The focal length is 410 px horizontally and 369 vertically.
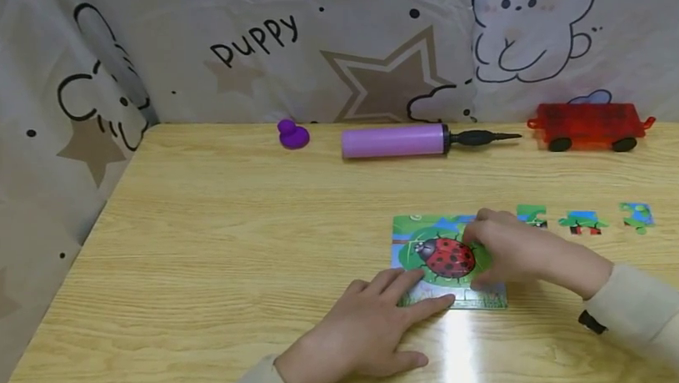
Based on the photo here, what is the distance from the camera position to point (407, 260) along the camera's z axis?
541mm

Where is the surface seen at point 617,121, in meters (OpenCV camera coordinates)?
(0.443, -0.127, 0.598)

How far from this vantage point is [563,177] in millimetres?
579

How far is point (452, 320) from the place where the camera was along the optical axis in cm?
48.1

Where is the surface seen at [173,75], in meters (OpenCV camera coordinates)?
(-0.254, -0.202, 0.709)

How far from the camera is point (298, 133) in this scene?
702mm

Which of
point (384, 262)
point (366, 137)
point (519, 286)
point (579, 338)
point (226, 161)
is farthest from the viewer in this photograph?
point (226, 161)

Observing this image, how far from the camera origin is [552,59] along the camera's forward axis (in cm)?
55.1

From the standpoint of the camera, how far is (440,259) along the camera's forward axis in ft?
1.75

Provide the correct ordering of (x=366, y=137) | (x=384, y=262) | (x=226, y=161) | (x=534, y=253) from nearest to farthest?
(x=534, y=253) → (x=384, y=262) → (x=366, y=137) → (x=226, y=161)

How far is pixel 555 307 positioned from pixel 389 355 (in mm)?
228

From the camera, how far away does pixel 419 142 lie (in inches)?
24.32

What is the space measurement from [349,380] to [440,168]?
0.36m

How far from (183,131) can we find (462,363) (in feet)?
2.00

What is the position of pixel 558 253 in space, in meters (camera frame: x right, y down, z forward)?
(0.221, 0.070, 0.382)

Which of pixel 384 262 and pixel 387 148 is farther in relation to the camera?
pixel 387 148

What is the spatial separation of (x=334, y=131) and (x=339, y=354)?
454 millimetres

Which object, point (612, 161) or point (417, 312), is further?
point (612, 161)

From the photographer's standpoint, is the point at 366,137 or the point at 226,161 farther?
the point at 226,161

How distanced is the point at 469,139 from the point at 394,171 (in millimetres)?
132

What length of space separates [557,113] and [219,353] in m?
0.61

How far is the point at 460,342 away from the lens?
0.46m

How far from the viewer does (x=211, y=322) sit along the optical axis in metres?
0.54
